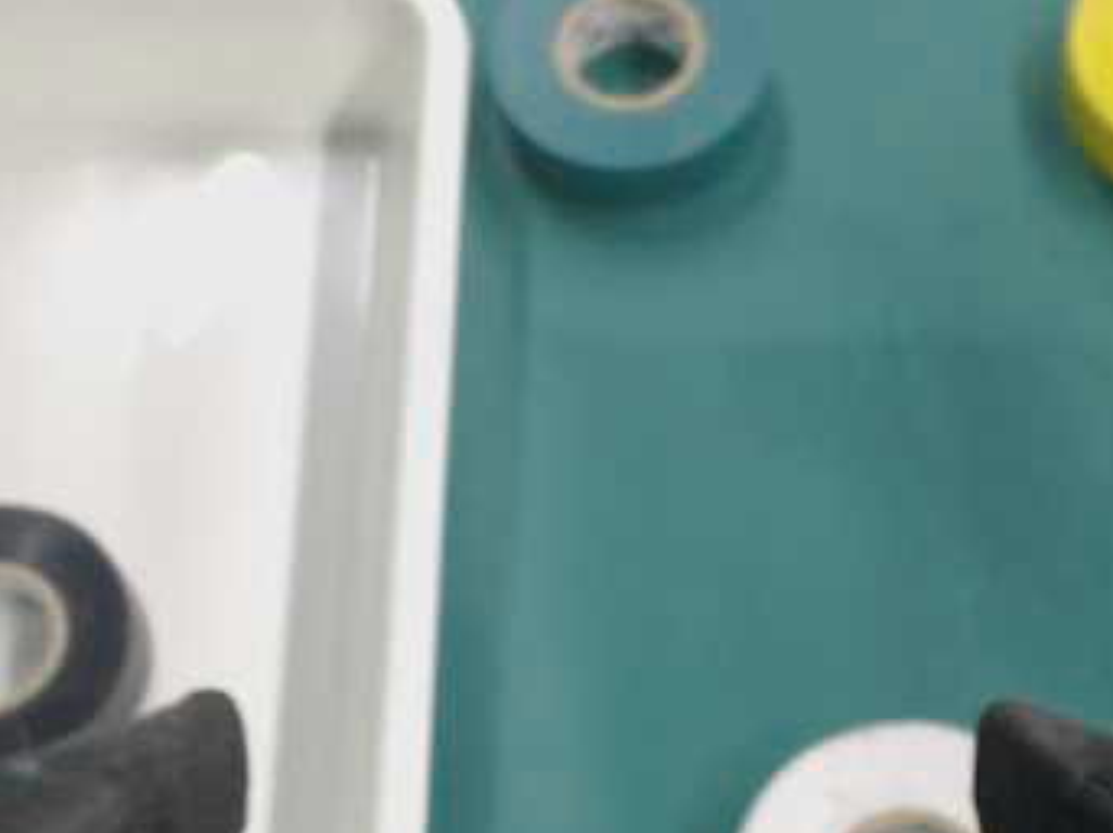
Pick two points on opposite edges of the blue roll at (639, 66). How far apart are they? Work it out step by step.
True size ≈ 7.0 cm
Edge pixels: (489, 66), (766, 66)
Size in pixels = 766 - 489 = 277 px
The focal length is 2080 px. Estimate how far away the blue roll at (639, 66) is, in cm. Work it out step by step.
Depth = focal length * true size / size in pixels = 2080 * 7.0 / 277 = 52.6 cm
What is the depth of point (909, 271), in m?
0.52
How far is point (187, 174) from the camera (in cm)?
53.9
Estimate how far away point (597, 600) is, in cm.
49.4
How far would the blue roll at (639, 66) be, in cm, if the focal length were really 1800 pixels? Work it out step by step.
Depth = focal length * true size / size in pixels = 1800 * 7.0 / 277 = 45.5 cm
